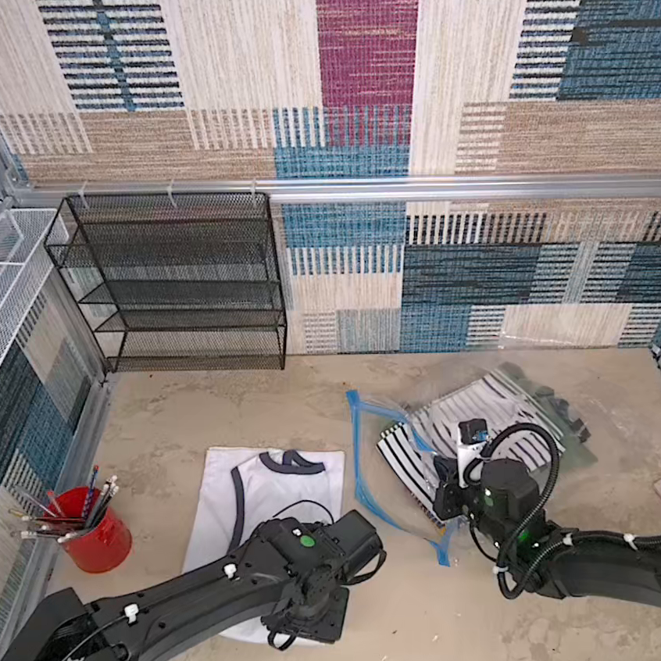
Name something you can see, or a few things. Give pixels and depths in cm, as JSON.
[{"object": "clear vacuum bag blue zip", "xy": [484, 451], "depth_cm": 78.5}, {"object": "black white striped shirt", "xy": [508, 420], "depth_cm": 107.7}, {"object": "green patterned garment", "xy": [573, 429], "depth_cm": 108.9}, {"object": "black mesh shelf rack", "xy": [159, 280], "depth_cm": 111.9}, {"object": "pens in red cup", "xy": [84, 523], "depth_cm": 90.2}]
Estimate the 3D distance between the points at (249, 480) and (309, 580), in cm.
47.0
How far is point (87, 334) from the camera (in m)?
1.011
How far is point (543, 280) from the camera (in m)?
1.141
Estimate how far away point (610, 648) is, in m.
0.858
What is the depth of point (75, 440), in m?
1.170
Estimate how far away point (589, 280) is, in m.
1.148
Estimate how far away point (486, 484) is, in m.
0.713
